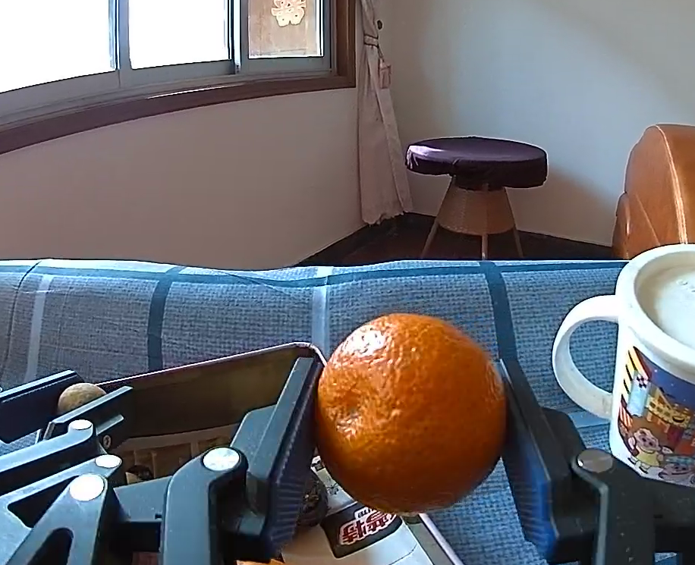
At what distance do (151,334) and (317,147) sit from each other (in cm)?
186.6

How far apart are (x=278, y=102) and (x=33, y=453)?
6.019ft

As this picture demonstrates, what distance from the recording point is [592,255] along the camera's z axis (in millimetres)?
2062

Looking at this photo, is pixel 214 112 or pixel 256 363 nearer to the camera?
pixel 256 363

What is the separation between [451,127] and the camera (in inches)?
89.84

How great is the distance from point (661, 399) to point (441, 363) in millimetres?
124

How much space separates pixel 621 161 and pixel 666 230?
121.6 cm

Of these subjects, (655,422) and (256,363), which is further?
(256,363)

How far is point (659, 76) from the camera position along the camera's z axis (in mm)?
1637

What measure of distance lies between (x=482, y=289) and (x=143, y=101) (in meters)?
1.339

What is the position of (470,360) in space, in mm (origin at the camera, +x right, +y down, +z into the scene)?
(26, 17, 96)

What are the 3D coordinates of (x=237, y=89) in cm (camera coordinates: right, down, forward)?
(-41.3, -69.1, 156.1)

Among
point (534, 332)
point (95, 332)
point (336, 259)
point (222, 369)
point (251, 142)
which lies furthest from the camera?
point (336, 259)

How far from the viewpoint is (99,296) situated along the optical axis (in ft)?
0.933

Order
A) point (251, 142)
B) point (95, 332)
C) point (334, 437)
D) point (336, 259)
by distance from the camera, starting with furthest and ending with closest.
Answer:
point (336, 259)
point (251, 142)
point (95, 332)
point (334, 437)

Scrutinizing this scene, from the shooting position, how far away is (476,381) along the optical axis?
93mm

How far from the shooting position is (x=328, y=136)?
208.0 cm

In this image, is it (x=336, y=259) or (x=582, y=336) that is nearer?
(x=582, y=336)

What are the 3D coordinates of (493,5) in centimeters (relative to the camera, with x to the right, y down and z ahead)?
(68.8, -135.8, 191.3)

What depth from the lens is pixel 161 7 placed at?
4.265 ft

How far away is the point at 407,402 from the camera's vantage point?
0.090m

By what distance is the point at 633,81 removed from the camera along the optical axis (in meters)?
1.718

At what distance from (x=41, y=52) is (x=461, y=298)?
1.377 metres
